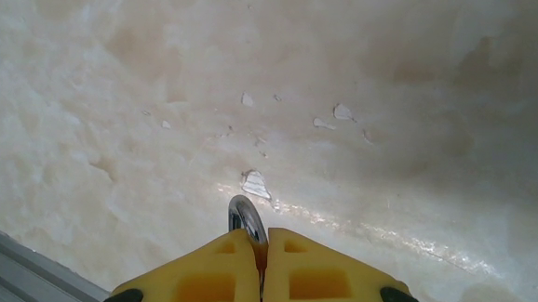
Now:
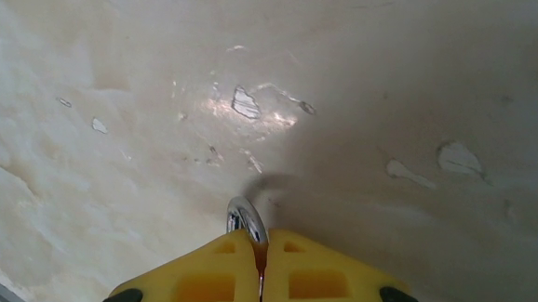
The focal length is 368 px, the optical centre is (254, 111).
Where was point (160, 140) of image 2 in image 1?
[202, 127]
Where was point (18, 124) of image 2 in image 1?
[111, 132]
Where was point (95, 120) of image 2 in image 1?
[164, 121]
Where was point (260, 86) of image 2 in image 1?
[256, 89]
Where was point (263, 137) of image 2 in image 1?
[256, 116]
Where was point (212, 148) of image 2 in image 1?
[230, 127]
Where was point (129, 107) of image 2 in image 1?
[186, 110]
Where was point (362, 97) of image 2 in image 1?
[300, 89]
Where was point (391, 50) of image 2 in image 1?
[310, 67]
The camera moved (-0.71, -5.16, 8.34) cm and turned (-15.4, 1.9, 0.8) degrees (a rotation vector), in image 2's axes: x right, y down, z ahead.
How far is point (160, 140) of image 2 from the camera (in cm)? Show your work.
In image 1: (202, 127)
Lens distortion: small
With the camera's turn undone = (202, 127) rotated by (15.4, -1.9, -0.8) degrees = (187, 27)
Parallax in y = 27 - 140 = -113 px
Pixels from centre = 27 - 111 = -84 px
Depth = (focal length * move down - pixels from centre * move ahead) / parallax = (368 * (-5.16) - (-84) * 8.34) / (-113) = (-1898.88 - (-700.56)) / (-113) = -1198.32 / (-113) = 10.6 cm
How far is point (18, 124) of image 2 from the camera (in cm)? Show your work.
In image 1: (111, 132)
Lens distortion: small
With the camera's turn undone = (111, 132) rotated by (15.4, -1.9, -0.8) degrees = (93, 34)
Parallax in y = 34 - 124 = -90 px
Pixels from centre = 34 - 111 = -77 px
Depth = (focal length * move down - pixels from centre * move ahead) / parallax = (368 * (-5.16) - (-77) * 8.34) / (-90) = (-1898.88 - (-642.18)) / (-90) = -1256.7 / (-90) = 14.0 cm
